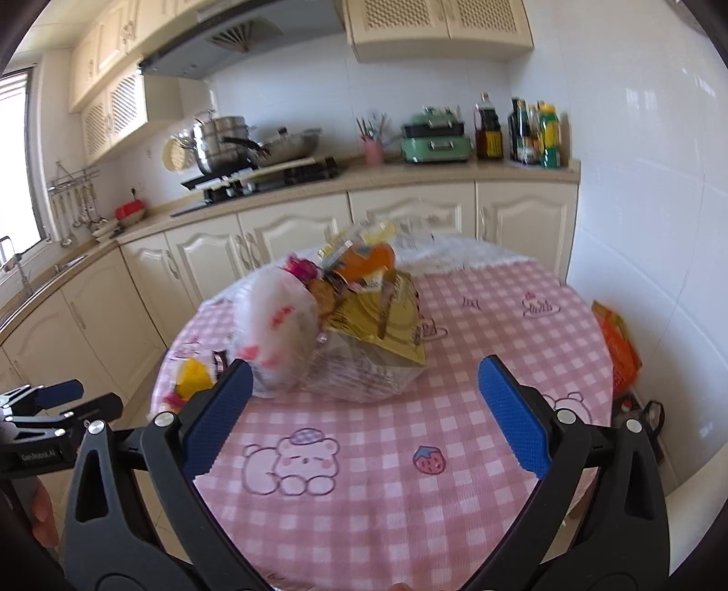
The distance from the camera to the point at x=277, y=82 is 114 cm.
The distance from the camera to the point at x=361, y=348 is 21 cm.
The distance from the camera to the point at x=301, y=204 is 88 cm.
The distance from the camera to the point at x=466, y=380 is 23 cm.
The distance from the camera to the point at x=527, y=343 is 25 cm.
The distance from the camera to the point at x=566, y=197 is 78 cm.
